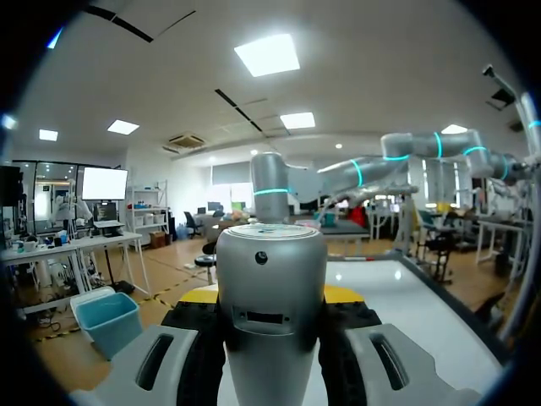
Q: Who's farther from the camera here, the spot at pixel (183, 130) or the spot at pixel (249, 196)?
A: spot at pixel (249, 196)
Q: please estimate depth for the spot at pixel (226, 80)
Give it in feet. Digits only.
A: 6.0
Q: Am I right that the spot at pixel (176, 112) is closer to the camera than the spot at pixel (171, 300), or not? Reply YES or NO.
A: NO.
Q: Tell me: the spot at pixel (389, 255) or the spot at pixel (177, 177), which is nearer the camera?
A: spot at pixel (389, 255)
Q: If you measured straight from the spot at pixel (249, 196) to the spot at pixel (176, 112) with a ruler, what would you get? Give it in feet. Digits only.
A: 10.6
